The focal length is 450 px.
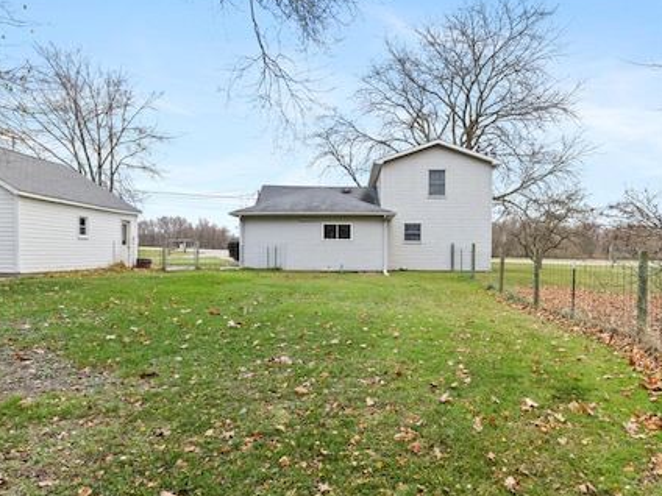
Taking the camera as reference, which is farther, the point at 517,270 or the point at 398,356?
the point at 517,270

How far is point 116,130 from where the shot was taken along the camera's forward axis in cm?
2985

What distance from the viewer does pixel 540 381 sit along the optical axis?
4.82m

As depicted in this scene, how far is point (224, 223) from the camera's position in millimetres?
60979

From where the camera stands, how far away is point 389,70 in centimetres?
2697

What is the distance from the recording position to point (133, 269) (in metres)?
21.8

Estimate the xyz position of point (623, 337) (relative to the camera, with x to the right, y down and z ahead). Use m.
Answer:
(4.66, 1.43, 6.90)

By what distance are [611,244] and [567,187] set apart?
16906mm

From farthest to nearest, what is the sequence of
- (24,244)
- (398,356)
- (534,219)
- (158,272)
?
(534,219) → (158,272) → (24,244) → (398,356)

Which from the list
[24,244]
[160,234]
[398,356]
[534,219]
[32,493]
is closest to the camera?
[32,493]

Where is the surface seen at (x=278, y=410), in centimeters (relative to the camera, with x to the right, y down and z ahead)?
(-49, 154, 416)

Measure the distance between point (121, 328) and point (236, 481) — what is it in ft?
16.6

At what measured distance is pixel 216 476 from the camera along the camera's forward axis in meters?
3.11

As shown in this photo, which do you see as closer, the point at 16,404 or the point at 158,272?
the point at 16,404

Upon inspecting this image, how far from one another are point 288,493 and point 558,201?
906 inches

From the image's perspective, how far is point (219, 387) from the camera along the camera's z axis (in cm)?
479

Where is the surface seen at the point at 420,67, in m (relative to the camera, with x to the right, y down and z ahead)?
(5.35, -10.64, 26.55)

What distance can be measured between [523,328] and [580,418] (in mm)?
3620

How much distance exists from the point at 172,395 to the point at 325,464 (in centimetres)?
207

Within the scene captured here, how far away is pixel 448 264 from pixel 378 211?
15.2 feet

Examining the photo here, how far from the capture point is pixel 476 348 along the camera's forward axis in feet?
19.7

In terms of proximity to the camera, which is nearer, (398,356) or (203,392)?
(203,392)

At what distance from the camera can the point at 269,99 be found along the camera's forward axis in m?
4.54
